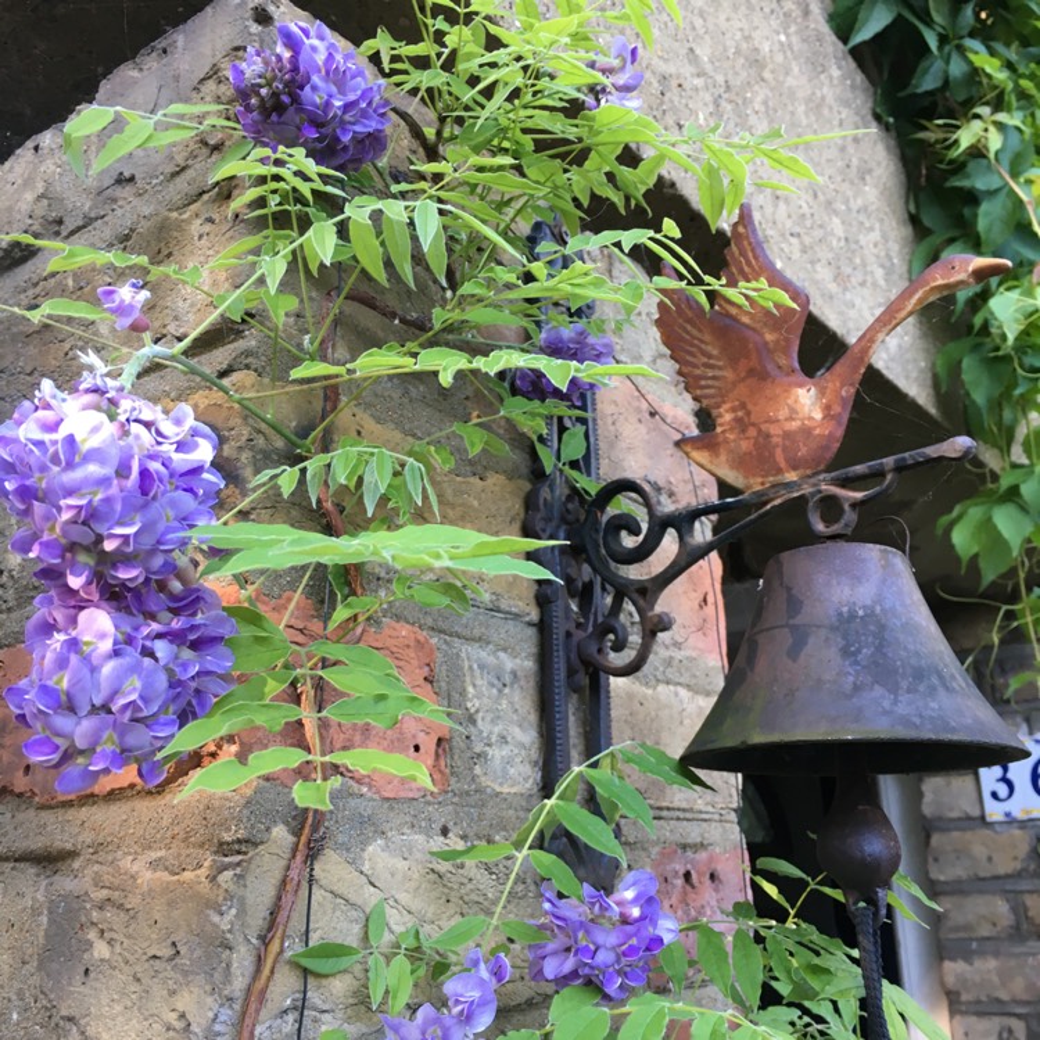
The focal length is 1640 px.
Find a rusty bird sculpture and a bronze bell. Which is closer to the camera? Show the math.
Rusty bird sculpture: at (771, 370), depth ≈ 70.3 cm
Bronze bell: at (846, 678), depth ≈ 63.6 cm
Compare the depths: 63.6 < 70.3
Closer to the camera: bronze bell
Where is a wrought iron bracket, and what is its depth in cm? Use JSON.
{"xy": [645, 537], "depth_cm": 71.6}
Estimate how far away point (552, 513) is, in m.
0.757
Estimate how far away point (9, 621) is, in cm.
69.3
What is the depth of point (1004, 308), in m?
0.998
